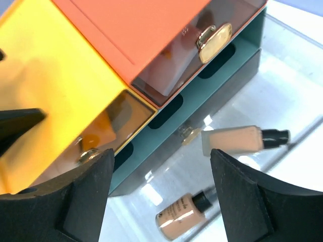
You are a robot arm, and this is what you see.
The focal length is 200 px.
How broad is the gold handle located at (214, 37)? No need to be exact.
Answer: It measures about 4 centimetres.
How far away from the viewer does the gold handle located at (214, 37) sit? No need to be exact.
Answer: Around 17 centimetres.
